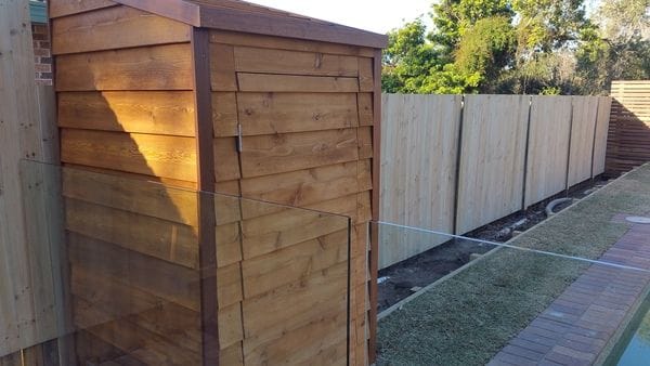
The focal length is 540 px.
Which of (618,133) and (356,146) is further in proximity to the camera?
(618,133)

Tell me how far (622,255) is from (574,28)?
13.7 metres

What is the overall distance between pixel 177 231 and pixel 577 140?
10.5 m

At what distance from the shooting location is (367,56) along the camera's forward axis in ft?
9.55

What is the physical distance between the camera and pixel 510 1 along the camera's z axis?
17578mm

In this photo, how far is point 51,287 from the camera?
110 inches

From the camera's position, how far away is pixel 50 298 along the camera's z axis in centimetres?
279

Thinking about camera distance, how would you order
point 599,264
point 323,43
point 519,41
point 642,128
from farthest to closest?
1. point 519,41
2. point 642,128
3. point 323,43
4. point 599,264

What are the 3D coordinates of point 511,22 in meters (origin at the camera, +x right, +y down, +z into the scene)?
(6.08, -5.24, 17.56)

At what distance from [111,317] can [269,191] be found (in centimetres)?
100

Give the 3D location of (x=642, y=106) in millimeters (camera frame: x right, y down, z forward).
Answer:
(7428, -1784, 12602)

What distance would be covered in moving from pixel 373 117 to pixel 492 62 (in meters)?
15.5

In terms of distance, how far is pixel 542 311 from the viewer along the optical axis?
3.26 metres

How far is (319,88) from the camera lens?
103 inches

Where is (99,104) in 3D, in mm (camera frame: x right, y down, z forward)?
(-1062, -369, 2537)

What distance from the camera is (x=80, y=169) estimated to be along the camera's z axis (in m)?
2.59

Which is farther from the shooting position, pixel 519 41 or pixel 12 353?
pixel 519 41

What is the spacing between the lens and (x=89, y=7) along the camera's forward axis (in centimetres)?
248

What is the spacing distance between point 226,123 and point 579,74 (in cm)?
1795

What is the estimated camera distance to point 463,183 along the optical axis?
6.57m

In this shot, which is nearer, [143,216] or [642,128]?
[143,216]

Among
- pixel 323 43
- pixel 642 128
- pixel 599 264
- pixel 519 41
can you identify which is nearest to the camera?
pixel 599 264

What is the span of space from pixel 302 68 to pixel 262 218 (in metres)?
0.78
